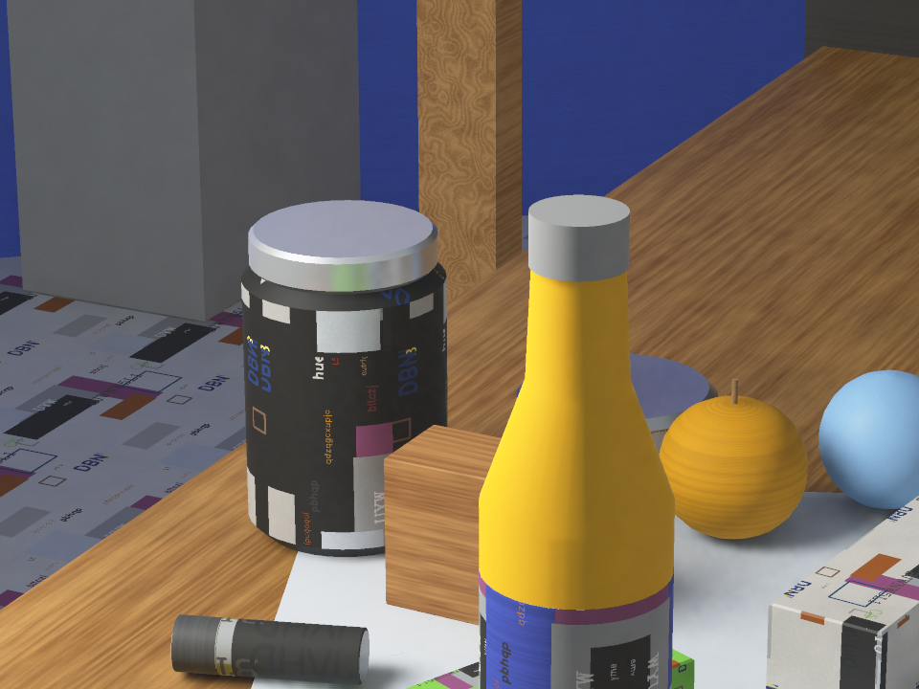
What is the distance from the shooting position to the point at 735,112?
1862 millimetres

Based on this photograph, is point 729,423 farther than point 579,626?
Yes

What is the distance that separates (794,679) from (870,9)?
0.880 meters

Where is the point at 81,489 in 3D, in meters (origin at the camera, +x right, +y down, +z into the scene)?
(-0.402, 0.154, 3.452)

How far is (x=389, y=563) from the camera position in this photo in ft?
4.056

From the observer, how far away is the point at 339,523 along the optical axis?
4.177 ft

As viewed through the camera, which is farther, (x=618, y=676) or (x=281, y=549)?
(x=281, y=549)

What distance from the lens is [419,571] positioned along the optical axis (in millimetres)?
1230

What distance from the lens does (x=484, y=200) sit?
268.3cm

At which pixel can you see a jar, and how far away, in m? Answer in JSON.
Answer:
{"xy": [338, 366], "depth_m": 1.249}

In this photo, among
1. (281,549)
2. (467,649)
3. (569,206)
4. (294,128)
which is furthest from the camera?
(294,128)

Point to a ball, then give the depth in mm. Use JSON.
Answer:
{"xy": [874, 438], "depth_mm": 1294}

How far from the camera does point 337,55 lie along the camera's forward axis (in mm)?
4123

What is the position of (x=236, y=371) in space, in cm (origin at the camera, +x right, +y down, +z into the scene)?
(-25.9, 3.2, 377.4)

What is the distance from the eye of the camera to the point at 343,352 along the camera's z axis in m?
1.248

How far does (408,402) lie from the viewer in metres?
1.264

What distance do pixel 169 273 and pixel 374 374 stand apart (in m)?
2.689

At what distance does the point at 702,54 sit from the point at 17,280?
3.119ft

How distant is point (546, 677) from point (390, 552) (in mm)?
260
